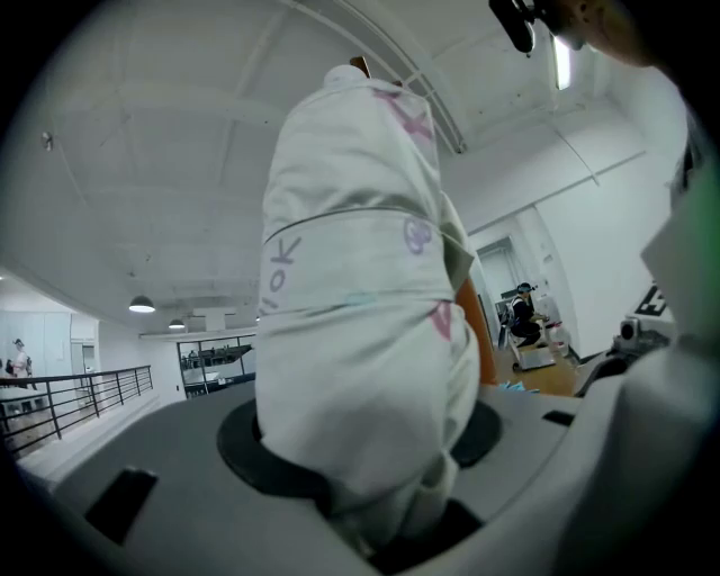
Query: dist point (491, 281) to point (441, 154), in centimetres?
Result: 355 cm
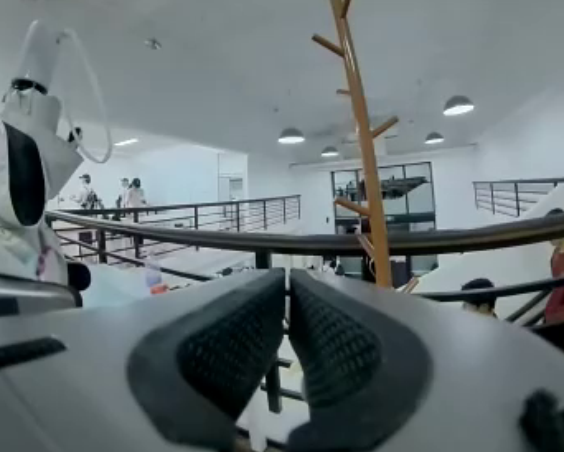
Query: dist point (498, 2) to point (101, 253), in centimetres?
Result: 533 cm
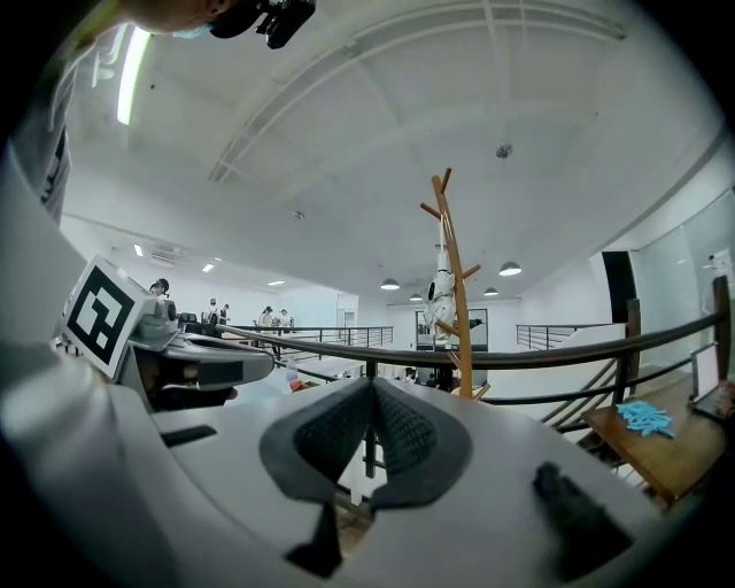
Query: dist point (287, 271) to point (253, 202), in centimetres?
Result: 260 cm
